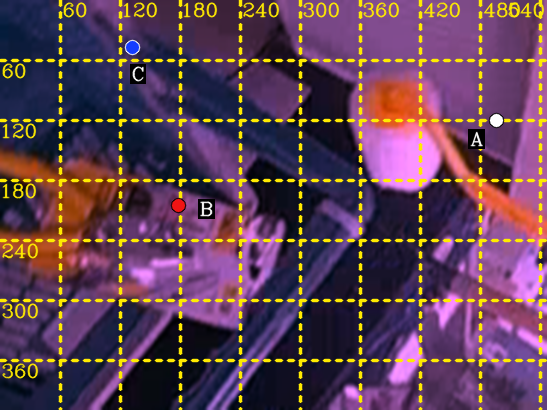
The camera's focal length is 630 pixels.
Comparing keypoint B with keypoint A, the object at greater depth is keypoint A.
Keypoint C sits 0.256 m from the camera.
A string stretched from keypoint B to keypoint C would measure 0.141 m.
